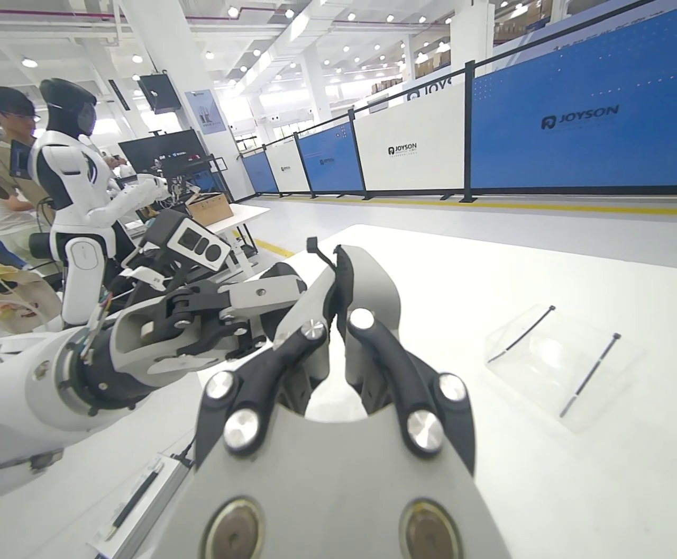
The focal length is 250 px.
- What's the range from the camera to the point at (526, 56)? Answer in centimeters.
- roughly 172.6 cm
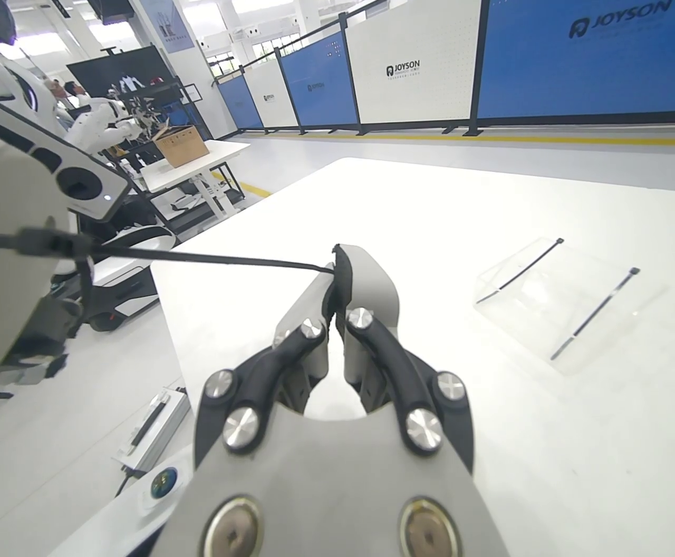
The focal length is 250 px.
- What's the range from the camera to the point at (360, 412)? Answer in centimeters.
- roughly 20.6 cm
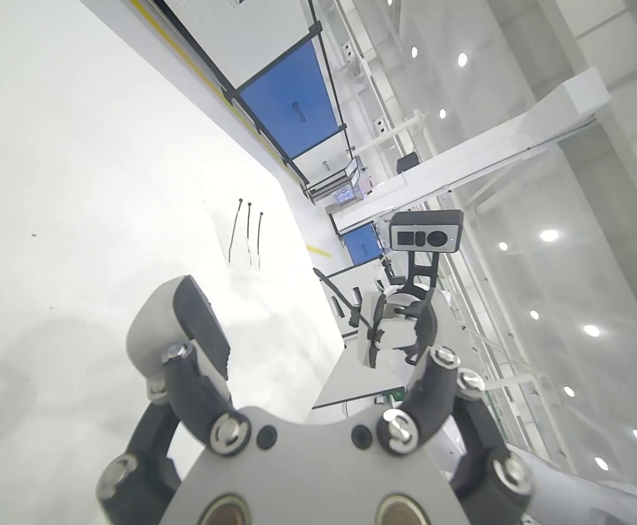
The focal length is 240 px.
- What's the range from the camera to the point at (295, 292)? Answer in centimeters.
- roughly 52.4 cm
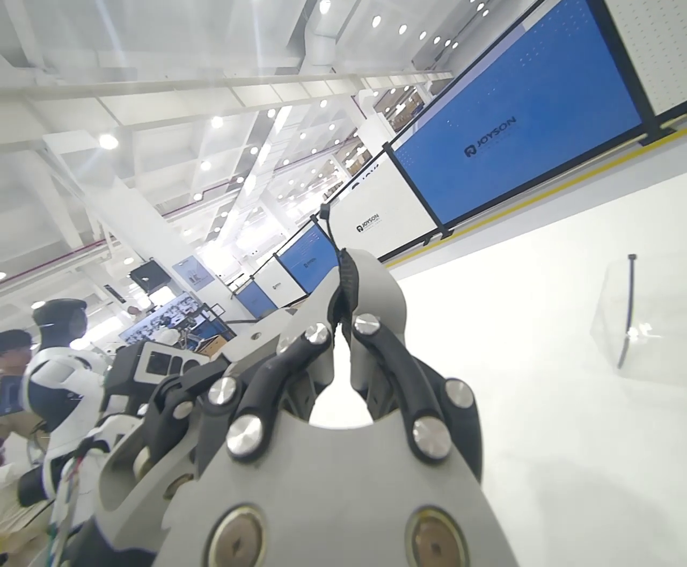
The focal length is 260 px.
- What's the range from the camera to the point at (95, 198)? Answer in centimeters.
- roughly 421.8 cm
